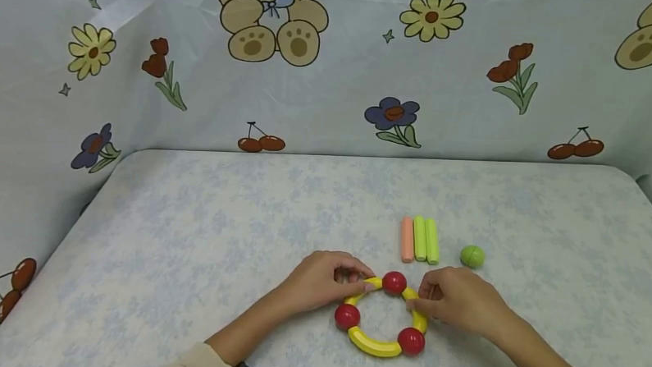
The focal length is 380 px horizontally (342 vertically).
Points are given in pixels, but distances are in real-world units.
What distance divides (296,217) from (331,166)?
0.15 metres

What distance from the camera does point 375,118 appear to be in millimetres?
703

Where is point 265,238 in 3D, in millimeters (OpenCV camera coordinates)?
(-100, 100, 649)

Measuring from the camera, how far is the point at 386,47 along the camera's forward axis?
22.62 inches

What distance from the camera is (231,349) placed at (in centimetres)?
46.8

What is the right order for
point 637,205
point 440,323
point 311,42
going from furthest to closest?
point 637,205 → point 311,42 → point 440,323

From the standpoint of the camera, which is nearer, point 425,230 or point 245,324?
point 245,324

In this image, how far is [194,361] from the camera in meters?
0.45

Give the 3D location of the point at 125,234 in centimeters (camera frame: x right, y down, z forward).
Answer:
(-33.9, 9.4, 67.1)

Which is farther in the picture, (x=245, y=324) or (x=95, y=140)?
(x=95, y=140)

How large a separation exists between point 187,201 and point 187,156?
13.9cm

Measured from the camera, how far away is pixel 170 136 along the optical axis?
78.6cm

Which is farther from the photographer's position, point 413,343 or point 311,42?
point 311,42

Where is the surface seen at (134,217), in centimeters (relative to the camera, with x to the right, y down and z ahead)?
(-33.6, 6.5, 69.2)

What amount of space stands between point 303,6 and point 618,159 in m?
0.66

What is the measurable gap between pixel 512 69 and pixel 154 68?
62.0 centimetres

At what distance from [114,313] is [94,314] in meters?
0.03

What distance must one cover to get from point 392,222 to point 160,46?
525 millimetres

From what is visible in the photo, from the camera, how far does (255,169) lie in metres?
0.77

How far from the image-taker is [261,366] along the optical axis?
50.8 cm

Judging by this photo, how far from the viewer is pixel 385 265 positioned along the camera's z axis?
1.973 feet

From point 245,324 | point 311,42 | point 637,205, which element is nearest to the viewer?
point 245,324

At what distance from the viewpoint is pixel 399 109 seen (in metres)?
0.67
